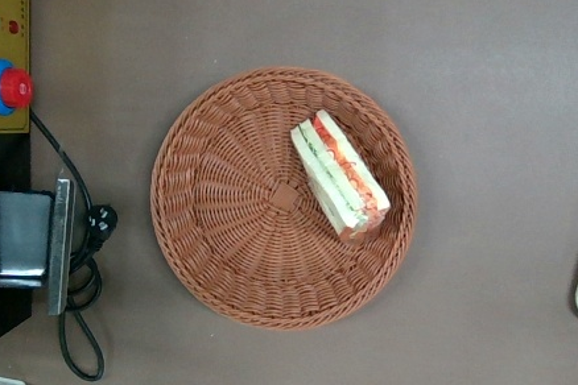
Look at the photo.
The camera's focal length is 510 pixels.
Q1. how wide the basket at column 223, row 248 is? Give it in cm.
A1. 29.0 cm

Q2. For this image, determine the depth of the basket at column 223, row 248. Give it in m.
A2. 0.605 m

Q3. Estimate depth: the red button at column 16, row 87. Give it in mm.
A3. 529 mm

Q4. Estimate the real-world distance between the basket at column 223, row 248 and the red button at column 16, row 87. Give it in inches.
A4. 11.0 in

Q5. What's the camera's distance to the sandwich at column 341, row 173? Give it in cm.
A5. 51.4 cm

